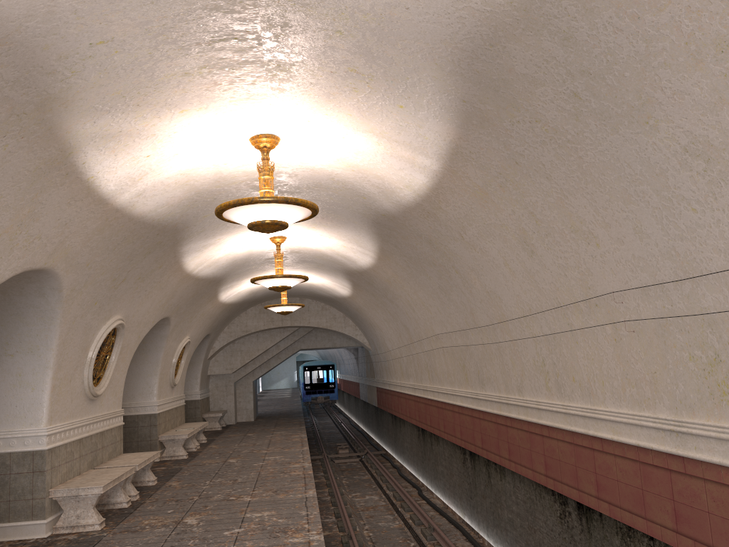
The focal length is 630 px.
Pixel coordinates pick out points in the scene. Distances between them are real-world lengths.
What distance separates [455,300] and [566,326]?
124 inches

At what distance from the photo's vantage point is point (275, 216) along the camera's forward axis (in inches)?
234

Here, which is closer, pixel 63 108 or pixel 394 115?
pixel 63 108

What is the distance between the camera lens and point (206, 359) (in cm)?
1979

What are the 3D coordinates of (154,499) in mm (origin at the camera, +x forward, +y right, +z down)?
(9033, -3010, 3234)

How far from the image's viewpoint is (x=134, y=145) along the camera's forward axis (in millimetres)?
5534

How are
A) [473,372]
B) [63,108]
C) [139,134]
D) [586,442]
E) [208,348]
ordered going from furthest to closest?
[208,348], [473,372], [586,442], [139,134], [63,108]

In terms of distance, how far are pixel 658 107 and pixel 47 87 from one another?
373cm

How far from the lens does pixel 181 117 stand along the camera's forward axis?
213 inches

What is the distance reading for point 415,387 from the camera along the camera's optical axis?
14.1 meters

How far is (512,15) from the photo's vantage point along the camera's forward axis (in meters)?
3.54

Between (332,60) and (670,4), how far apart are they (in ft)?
8.05

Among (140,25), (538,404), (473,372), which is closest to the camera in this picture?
(140,25)

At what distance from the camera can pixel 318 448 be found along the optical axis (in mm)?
21391

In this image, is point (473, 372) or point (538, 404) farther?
point (473, 372)

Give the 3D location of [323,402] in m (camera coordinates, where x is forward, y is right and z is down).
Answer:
(39.51, -2.56, 8.04)

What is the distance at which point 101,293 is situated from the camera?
8.04m

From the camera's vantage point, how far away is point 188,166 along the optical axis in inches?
258

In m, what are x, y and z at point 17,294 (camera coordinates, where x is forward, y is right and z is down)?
(6.86, -3.77, 0.23)

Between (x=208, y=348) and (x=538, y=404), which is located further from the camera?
(x=208, y=348)

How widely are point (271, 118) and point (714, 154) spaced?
3.75m

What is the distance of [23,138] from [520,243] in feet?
13.9

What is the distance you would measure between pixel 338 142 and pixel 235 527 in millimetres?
4422
